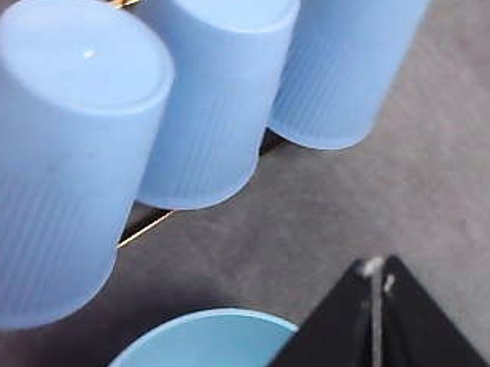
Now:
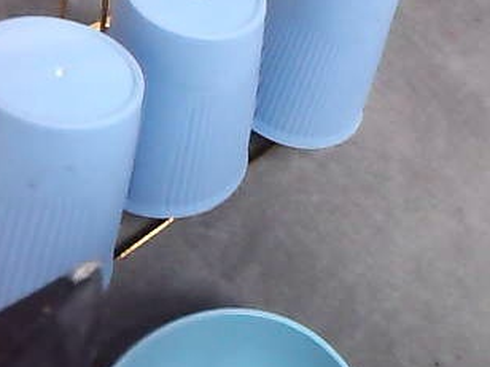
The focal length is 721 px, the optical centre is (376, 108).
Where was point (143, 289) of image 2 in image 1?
[142, 279]
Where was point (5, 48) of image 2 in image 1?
[35, 24]
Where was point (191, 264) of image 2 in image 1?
[192, 256]
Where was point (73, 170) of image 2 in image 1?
[94, 156]
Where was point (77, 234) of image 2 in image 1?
[89, 221]
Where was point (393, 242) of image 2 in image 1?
[395, 250]
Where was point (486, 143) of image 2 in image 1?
out of view
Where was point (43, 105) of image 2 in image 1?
[71, 87]
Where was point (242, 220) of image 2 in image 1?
[245, 215]
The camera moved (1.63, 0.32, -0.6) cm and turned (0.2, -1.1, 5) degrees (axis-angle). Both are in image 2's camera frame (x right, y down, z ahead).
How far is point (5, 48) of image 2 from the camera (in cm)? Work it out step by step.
In image 1: (35, 24)
Lens distortion: small
Corrected for the turn = (35, 24) rotated by (-0.2, 1.1, -5) degrees = (46, 56)
Parallax in x = 46 − 5 = 41 px
Pixels from centre = 46 − 376 = -330 px
Depth = (focal length × move right − pixels from centre × move ahead) / parallax = (721 × 1.63 − (-330) × (-0.6)) / 41 = (1175.23 − 198) / 41 = 977.23 / 41 = 23.8 cm
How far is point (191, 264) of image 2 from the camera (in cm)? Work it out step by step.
In image 1: (192, 256)
Lens distortion: small
Corrected for the turn = (192, 256) rotated by (-0.2, 1.1, -5) degrees = (220, 273)
Parallax in x = 220 − 191 = 29 px
Pixels from centre = 220 − 376 = -156 px
Depth = (focal length × move right − pixels from centre × move ahead) / parallax = (721 × 1.63 − (-156) × (-0.6)) / 29 = (1175.23 − 93.6) / 29 = 1081.63 / 29 = 37.3 cm
